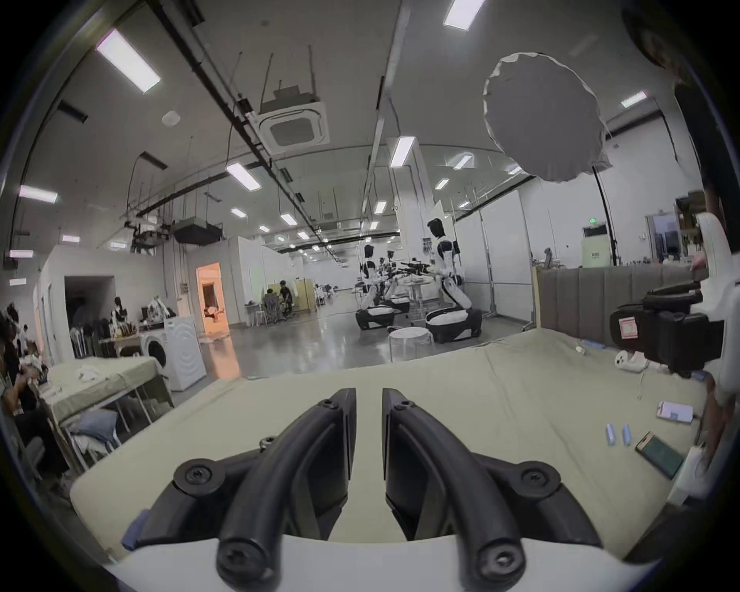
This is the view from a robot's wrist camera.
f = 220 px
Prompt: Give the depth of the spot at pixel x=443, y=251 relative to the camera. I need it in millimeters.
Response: 2504 millimeters

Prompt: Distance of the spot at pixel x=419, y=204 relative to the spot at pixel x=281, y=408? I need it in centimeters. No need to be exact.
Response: 655 centimeters

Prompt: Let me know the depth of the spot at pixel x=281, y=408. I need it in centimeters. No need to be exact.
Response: 72 centimeters

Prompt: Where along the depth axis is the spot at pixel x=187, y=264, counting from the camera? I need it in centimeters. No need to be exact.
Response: 605 centimeters

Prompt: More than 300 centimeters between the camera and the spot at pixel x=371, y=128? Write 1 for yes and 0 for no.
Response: 1

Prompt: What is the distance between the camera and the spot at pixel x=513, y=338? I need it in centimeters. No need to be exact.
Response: 106 centimeters

